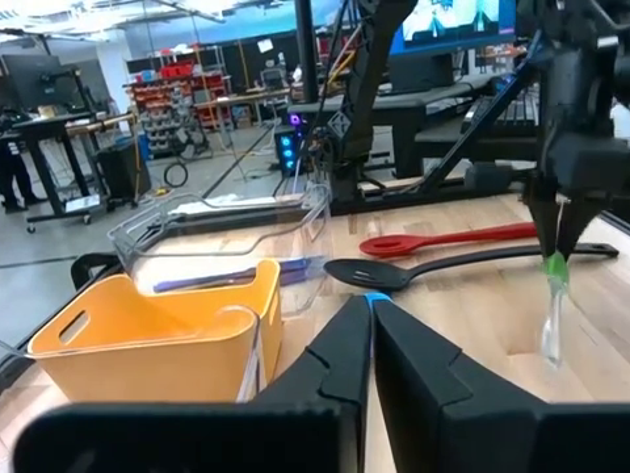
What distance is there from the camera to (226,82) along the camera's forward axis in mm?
4267

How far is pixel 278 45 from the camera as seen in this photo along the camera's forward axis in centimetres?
418.1

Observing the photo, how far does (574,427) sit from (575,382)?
353mm

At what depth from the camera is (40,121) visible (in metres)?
3.330

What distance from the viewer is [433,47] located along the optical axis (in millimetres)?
1220

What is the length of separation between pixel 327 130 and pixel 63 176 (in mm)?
3910

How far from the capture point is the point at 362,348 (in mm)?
75

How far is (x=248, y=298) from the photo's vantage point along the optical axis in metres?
0.444

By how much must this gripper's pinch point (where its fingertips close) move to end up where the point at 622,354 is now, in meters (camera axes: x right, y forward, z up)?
(0.240, 0.229, -0.078)

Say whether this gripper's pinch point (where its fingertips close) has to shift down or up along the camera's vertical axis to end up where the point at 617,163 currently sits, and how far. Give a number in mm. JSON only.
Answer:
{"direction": "up", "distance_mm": 71}

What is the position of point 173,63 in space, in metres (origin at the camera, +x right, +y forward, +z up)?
(-1.372, 4.179, 1.681)

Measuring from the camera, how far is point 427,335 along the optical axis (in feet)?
0.266

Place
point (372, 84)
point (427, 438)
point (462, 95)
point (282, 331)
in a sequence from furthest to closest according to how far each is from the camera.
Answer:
1. point (462, 95)
2. point (372, 84)
3. point (282, 331)
4. point (427, 438)

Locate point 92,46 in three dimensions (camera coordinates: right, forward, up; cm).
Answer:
(-209.5, 405.6, 178.8)

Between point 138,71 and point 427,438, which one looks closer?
point 427,438

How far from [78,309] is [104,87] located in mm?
4390

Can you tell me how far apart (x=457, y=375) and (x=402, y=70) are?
1.320 meters

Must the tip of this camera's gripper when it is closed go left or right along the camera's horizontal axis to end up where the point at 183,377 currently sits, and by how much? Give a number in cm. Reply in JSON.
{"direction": "left", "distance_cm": 11.8}

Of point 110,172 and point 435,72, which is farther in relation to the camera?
point 110,172

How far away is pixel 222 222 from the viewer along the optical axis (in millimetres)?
694

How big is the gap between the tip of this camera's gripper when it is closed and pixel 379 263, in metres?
0.418

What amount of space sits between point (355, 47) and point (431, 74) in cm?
75.8

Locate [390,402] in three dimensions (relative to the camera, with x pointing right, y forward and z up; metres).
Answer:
(0.015, 0.085, -0.033)

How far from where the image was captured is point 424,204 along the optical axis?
2.370 ft

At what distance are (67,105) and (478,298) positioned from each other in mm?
4037

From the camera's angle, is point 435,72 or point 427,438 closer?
point 427,438

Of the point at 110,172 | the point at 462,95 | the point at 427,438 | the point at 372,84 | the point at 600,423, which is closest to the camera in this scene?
the point at 600,423
